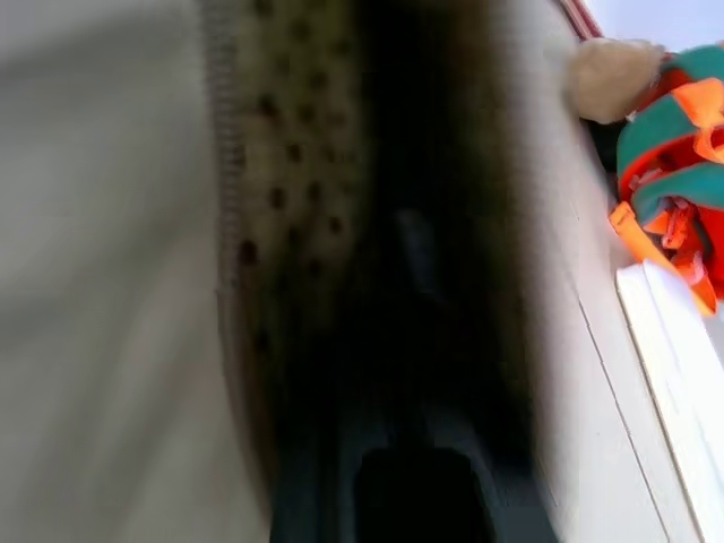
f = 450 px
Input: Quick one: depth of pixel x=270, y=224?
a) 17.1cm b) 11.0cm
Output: b
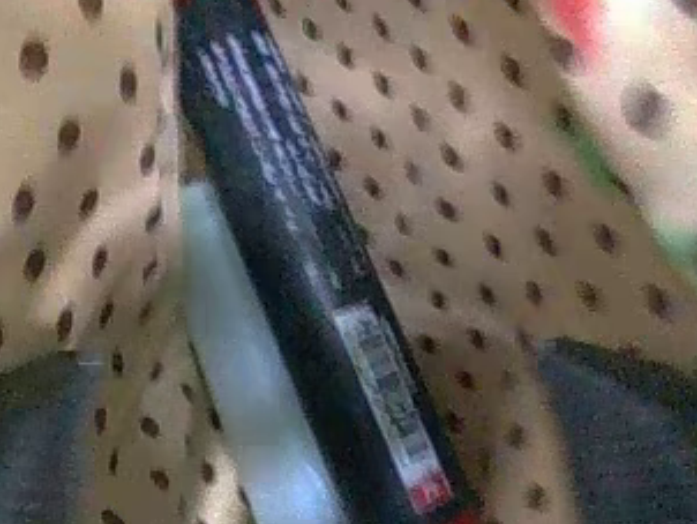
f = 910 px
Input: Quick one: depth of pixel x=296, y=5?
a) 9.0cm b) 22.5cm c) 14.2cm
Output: c
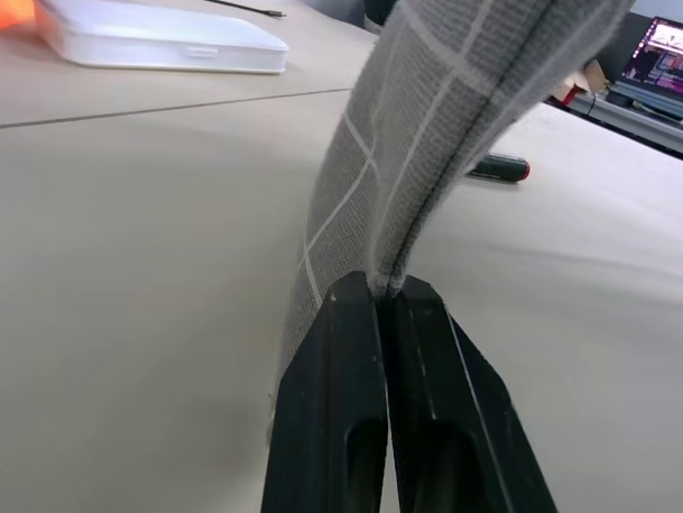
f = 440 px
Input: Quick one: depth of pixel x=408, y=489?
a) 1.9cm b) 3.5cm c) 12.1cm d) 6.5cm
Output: d
